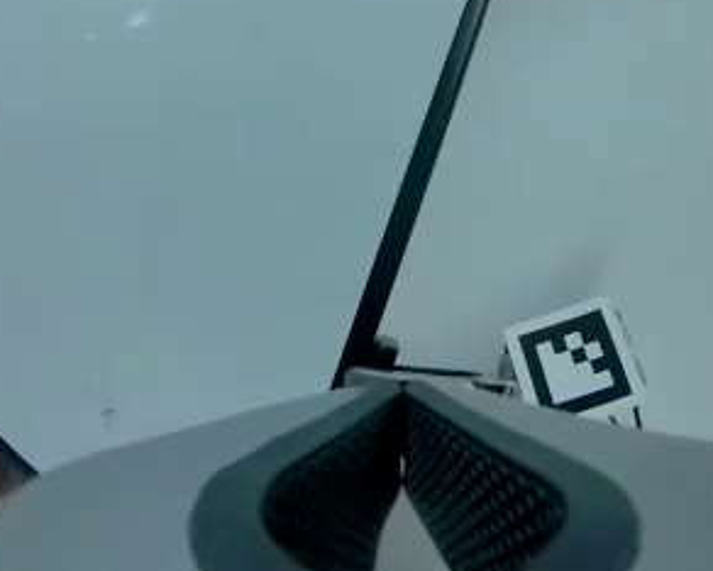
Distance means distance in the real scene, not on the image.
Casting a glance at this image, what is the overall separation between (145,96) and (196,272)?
178 mm

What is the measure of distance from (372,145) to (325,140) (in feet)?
0.13

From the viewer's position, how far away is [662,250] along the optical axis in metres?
0.50

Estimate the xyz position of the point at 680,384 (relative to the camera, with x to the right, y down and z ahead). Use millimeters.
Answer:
(476, 177, 447)

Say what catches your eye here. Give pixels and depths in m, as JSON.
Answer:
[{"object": "whiteboard", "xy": [177, 137], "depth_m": 0.303}]

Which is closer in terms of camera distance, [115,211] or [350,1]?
[350,1]

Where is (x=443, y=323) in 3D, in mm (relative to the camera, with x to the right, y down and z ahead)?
(221, 102, 947)

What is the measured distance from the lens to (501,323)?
30.79 inches

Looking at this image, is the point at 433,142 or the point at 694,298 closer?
the point at 433,142

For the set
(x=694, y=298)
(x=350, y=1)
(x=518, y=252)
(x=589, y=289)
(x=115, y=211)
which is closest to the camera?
(x=350, y=1)

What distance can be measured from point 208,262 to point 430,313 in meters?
0.76

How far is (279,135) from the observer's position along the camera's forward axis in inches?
11.44

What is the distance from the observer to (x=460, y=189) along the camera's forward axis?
0.99 meters

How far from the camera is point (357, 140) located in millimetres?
282

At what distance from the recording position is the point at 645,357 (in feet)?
1.64

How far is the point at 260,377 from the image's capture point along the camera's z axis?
0.32 m

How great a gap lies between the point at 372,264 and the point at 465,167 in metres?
0.83

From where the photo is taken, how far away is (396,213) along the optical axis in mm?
279
